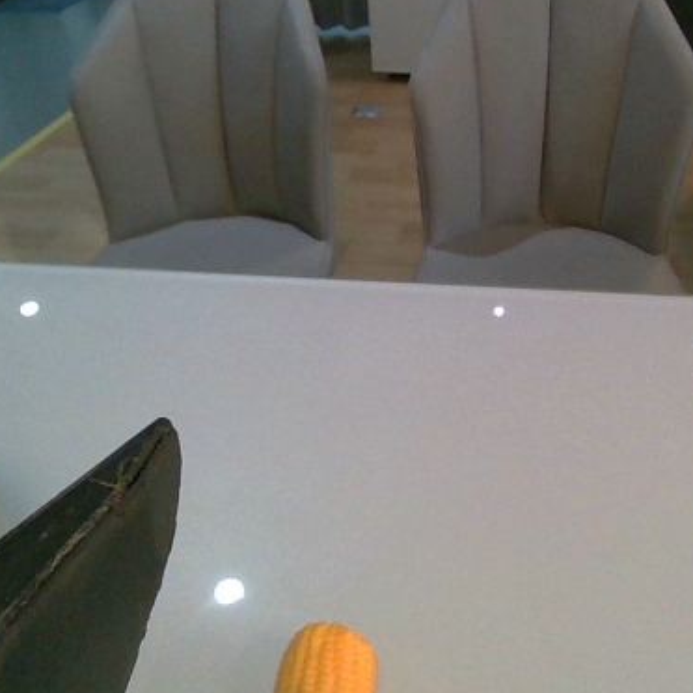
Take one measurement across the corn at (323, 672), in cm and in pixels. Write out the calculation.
Physical size ≈ 5.0 cm
Opposite edges: (278, 672), (377, 672)
Apparent size = 377 − 278 = 99 px
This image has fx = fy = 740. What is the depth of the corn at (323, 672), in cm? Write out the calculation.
Depth = focal length × physical size ÷ apparent size = 740 × 5.0 ÷ 99 = 37.4 cm
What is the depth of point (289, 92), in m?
1.181
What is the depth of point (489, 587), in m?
0.473
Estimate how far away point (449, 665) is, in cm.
42.5
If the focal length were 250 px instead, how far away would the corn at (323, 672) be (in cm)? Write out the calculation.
Depth = focal length × physical size ÷ apparent size = 250 × 5.0 ÷ 99 = 12.6 cm
